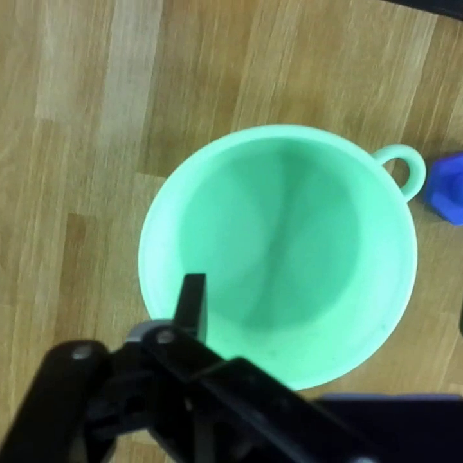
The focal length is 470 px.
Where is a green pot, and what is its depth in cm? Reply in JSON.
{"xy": [279, 216], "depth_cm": 31.4}
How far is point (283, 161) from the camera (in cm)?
30.1
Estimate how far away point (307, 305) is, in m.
0.326
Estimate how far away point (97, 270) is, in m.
0.316
